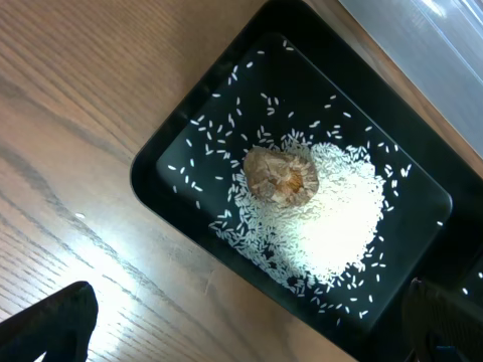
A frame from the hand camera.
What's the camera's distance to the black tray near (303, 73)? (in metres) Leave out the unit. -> 0.283
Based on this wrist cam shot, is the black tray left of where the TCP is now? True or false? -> false
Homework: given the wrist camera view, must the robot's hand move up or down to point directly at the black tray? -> up
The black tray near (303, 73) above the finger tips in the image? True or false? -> true
